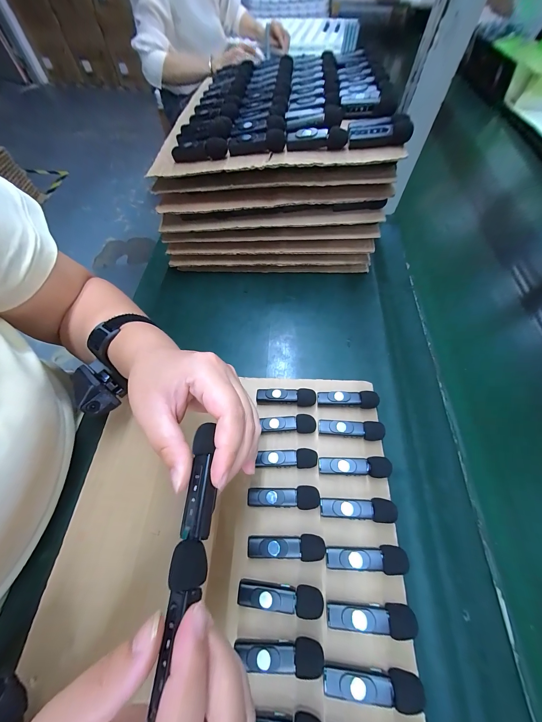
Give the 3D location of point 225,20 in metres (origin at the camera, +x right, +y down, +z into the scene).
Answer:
(-0.196, -1.486, 1.118)

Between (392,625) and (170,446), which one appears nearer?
(170,446)

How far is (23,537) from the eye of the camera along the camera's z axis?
218 mm

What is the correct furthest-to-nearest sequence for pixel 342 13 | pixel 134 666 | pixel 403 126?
1. pixel 342 13
2. pixel 403 126
3. pixel 134 666

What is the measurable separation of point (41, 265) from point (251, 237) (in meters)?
0.231

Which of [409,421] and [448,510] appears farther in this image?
[409,421]

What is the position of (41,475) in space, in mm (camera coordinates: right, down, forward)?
(-189, 95, 212)

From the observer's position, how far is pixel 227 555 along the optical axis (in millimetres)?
221

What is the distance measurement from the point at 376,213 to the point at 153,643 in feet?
1.391

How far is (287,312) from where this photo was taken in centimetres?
36.1

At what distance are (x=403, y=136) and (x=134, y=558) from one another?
1.592 feet

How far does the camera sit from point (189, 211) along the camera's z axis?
32.7cm

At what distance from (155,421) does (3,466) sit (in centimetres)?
11.6

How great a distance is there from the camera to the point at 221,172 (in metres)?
0.298

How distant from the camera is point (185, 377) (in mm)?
166

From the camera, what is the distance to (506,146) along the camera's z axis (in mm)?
720

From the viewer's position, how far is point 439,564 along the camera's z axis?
0.216 m

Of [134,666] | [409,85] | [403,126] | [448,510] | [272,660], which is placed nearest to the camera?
[134,666]

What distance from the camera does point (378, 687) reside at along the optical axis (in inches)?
6.84

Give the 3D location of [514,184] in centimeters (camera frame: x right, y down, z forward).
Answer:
(79.8, -57.9, 84.2)

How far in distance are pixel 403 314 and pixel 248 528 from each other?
307mm

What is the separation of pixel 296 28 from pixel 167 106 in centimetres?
59.0

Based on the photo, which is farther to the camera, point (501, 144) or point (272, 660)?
point (501, 144)
